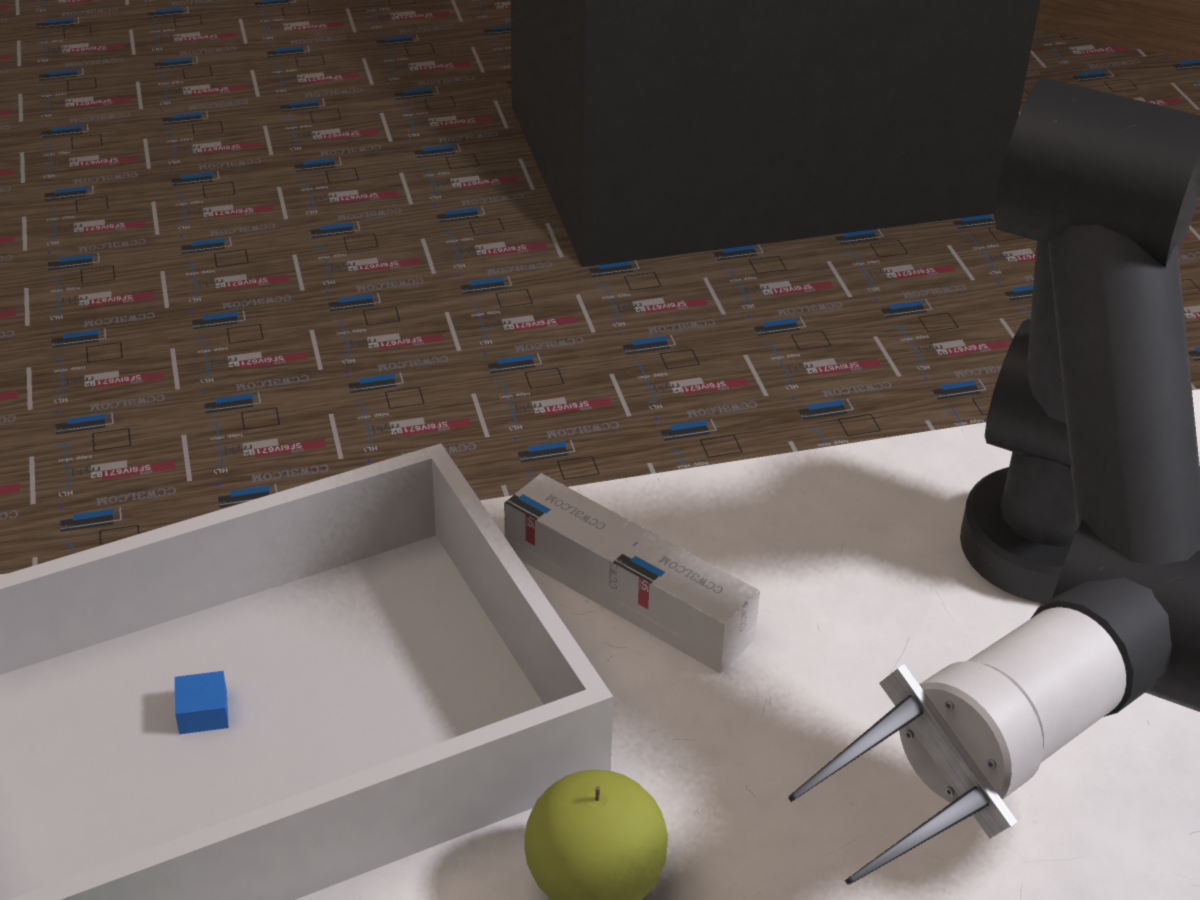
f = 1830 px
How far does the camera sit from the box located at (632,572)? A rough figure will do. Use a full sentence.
From the lens, the box located at (632,572) is about 1.2 m away.

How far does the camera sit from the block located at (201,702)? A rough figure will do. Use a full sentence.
From the lens, the block located at (201,702) is about 1.1 m away.

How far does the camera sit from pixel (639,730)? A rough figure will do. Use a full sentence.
From the lens, pixel (639,730) is about 1.2 m away.

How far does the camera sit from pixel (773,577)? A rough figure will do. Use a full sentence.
From the lens, pixel (773,577) is about 1.3 m away.

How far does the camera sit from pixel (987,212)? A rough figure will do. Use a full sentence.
From the lens, pixel (987,212) is about 3.3 m away.

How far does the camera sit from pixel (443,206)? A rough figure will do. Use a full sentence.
From the lens, pixel (443,206) is about 3.3 m away.

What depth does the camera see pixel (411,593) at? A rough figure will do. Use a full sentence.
From the lens, pixel (411,593) is about 1.3 m away.

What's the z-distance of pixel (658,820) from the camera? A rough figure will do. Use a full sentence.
Relative to the camera, pixel (658,820) sits at a depth of 1.0 m.

